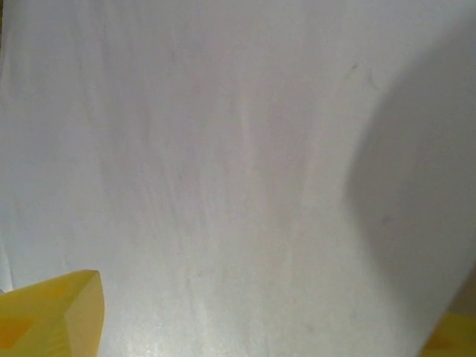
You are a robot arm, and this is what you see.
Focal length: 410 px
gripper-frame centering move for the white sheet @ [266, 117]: 0.017 meters to the right; 0.028 meters up
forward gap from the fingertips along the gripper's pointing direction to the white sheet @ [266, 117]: 0.036 meters
